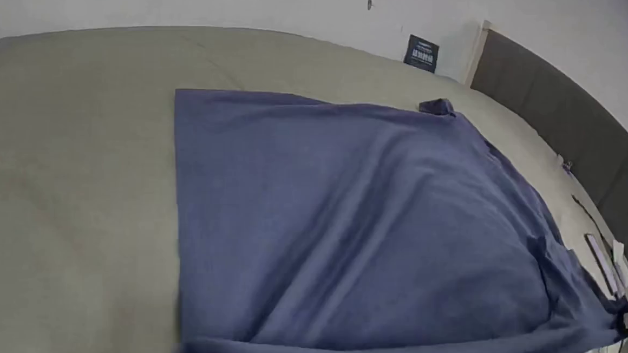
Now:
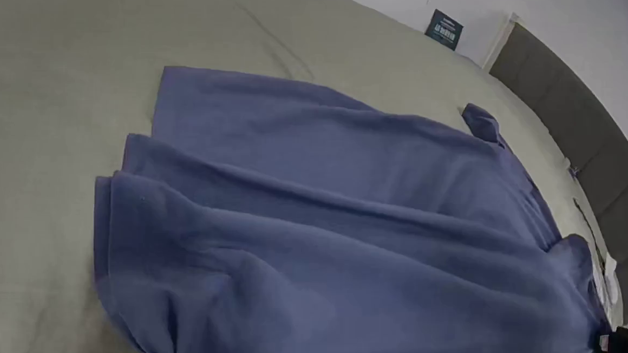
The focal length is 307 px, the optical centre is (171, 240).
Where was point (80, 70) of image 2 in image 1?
[71, 158]
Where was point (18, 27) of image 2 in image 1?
[10, 110]
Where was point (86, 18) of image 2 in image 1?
[74, 97]
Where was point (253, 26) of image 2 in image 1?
[234, 90]
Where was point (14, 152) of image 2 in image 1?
[14, 250]
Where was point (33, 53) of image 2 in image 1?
[25, 140]
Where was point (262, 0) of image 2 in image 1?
[241, 59]
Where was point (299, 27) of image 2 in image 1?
[280, 84]
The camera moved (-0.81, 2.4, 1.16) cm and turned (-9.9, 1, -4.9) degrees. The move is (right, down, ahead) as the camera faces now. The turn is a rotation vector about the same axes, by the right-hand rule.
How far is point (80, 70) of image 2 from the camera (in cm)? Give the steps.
In image 1: (71, 158)
Lens distortion: too large to triangulate
Estimated depth ≈ 25.5 cm
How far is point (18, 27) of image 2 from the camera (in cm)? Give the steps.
In image 1: (10, 110)
Lens distortion: too large to triangulate
Estimated depth ≈ 32.0 cm
